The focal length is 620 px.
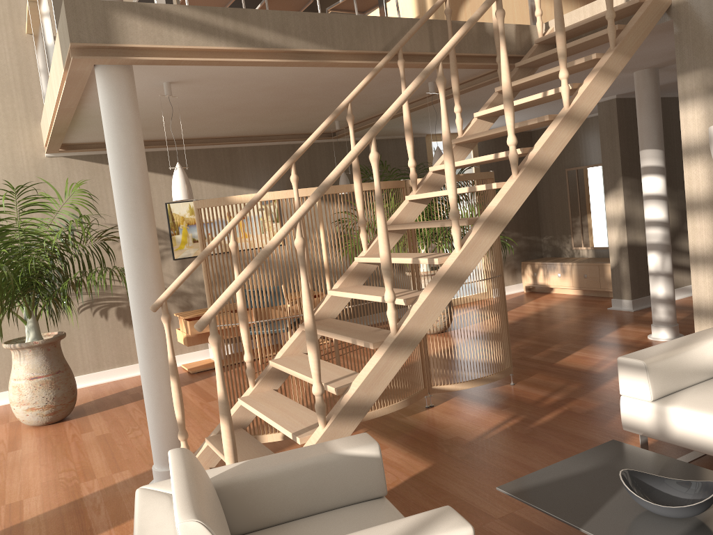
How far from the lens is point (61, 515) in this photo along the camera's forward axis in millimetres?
3391

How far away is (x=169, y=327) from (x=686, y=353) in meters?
2.69

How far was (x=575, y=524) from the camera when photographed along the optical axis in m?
2.14

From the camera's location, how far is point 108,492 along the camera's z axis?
11.9ft

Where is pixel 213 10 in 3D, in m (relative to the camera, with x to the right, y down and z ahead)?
(-0.81, -1.45, 3.49)

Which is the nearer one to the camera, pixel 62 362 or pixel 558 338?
pixel 62 362

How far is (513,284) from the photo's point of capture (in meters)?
9.23

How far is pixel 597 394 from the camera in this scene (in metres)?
4.32

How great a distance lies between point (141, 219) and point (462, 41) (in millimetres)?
2513

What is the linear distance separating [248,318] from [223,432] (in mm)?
4007

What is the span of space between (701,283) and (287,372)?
2624 mm

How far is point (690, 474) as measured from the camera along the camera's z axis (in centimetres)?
239

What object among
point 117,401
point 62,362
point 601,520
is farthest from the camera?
point 117,401

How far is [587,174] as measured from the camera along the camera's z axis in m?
8.54

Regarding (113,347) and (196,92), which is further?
(113,347)

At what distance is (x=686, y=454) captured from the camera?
323 cm

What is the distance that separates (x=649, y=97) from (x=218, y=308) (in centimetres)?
456

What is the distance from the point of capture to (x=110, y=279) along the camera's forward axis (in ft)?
16.9

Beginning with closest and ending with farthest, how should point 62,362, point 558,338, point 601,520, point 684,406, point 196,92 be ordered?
1. point 601,520
2. point 684,406
3. point 196,92
4. point 62,362
5. point 558,338

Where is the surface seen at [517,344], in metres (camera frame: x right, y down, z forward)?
(1.58, 0.75, 6.04)

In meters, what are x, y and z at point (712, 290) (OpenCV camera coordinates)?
(2.19, 0.14, 3.80)

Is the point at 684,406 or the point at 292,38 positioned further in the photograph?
the point at 292,38

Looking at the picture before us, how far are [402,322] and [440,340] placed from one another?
12.4ft
